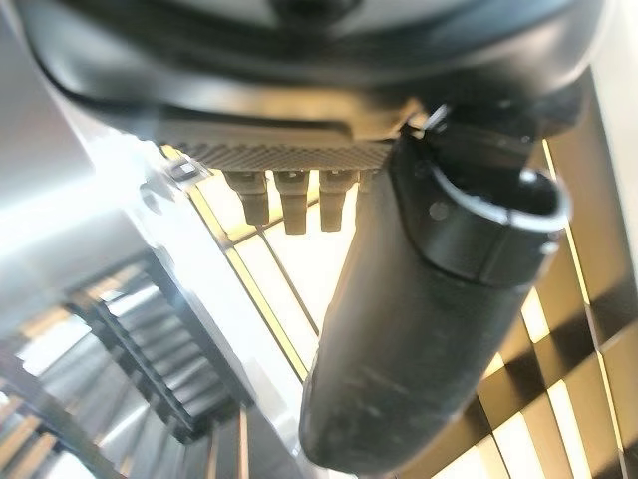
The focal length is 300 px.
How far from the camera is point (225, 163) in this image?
7.9 cm

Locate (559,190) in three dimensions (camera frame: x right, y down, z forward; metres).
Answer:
(0.040, -0.011, 0.053)

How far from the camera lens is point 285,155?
0.07 m

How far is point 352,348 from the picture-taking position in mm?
68

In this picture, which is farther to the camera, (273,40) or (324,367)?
(324,367)

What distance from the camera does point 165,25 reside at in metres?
0.04

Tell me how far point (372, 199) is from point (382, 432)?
5.4 centimetres

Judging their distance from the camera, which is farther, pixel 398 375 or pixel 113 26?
pixel 398 375

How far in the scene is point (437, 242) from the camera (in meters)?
0.05

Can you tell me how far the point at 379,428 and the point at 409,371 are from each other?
19 mm

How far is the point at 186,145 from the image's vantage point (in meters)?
0.06

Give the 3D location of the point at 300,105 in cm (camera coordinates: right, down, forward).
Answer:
(-0.5, -2.4, 4.8)

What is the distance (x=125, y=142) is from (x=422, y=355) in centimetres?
40.7

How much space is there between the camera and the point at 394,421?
0.228 feet

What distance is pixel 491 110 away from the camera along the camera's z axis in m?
0.05

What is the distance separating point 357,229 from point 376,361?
29mm

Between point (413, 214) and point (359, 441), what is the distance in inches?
2.26

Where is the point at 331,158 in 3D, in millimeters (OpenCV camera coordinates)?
(0, -25, 78)

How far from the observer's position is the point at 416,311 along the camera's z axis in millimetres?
57
